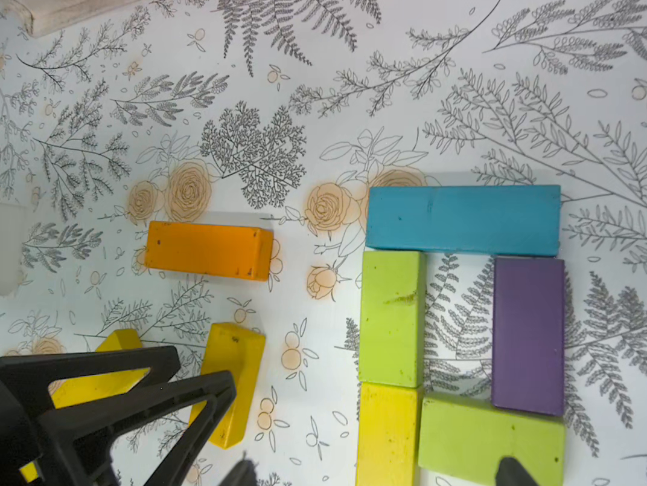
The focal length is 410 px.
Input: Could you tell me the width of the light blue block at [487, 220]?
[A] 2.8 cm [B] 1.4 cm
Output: [A]
